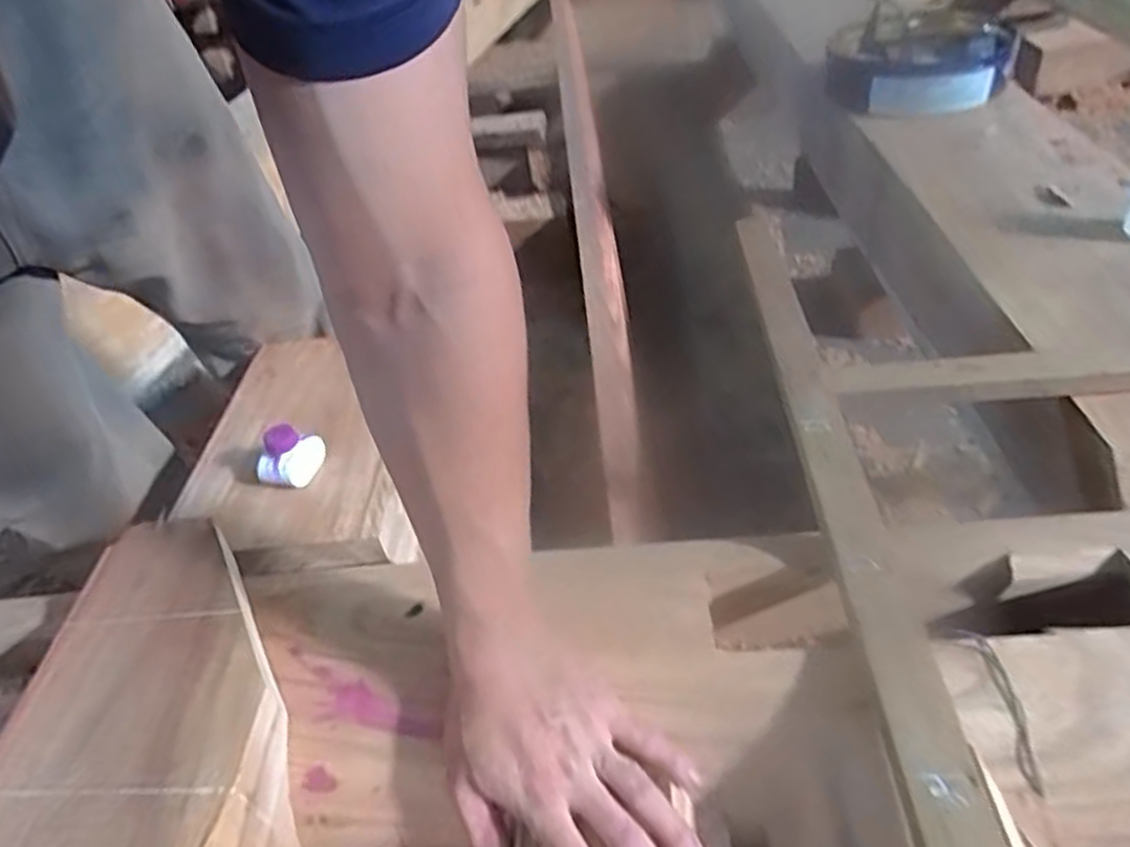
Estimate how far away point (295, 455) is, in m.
0.647
